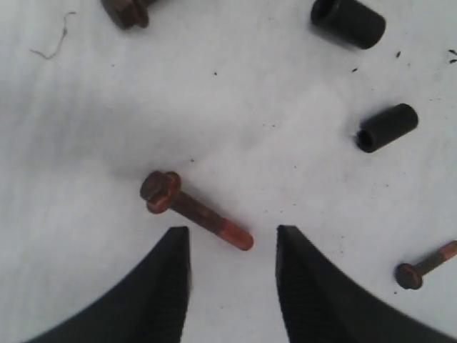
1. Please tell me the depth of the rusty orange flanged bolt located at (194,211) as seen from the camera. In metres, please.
The depth is 0.172 metres.
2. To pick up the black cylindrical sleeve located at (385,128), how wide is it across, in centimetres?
Just about 1.9 centimetres.
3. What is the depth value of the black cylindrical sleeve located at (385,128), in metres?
0.201 metres.
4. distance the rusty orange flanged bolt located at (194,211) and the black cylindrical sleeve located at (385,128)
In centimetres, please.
11.8 centimetres
